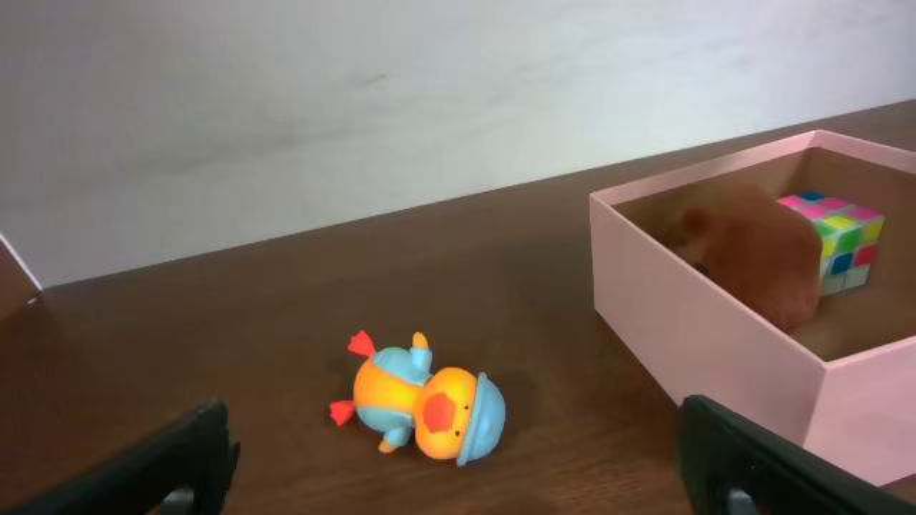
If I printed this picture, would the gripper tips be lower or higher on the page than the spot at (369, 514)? The gripper tips are higher in the picture.
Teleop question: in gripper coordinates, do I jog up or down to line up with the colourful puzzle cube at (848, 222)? For pointing at the colourful puzzle cube at (848, 222), the required vertical shift in the tool frame is down.
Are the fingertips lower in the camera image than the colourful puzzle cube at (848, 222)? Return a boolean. True.
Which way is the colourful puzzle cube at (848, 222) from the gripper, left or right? Right.
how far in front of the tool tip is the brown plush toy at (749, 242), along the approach Still 18.6 centimetres.
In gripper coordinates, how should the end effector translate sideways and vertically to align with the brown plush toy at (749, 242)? To center the brown plush toy at (749, 242) on the tool axis, the gripper moves 17.6 centimetres right and 4.2 centimetres down.
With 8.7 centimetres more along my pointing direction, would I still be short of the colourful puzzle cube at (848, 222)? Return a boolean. True
